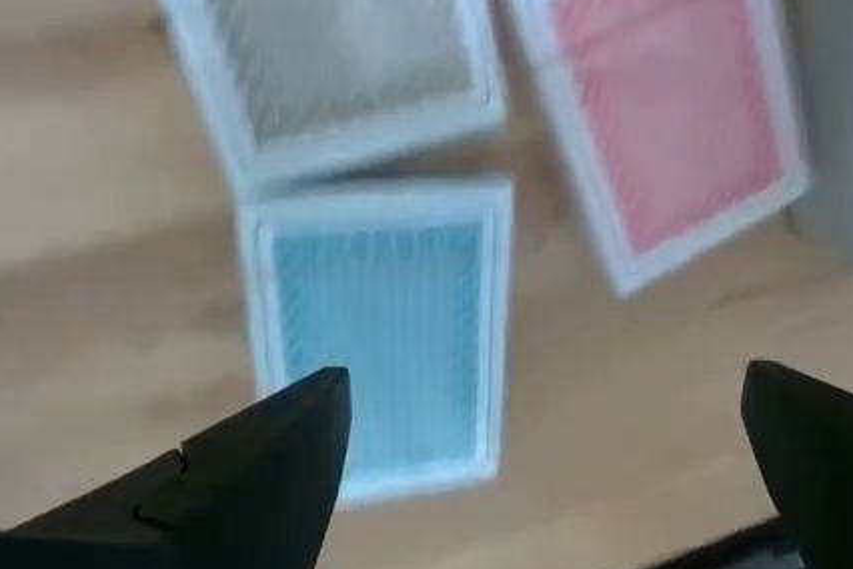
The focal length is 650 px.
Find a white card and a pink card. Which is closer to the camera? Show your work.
White card: at (329, 25), depth: about 13.4 cm
Pink card: at (669, 85), depth: about 16.0 cm
Compare the depths: 13.4 < 16.0
Closer: white card
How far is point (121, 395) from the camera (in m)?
0.170
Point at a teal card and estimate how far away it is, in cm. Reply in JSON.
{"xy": [383, 337], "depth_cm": 16.4}
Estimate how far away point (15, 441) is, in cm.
16.6
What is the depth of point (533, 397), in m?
0.206
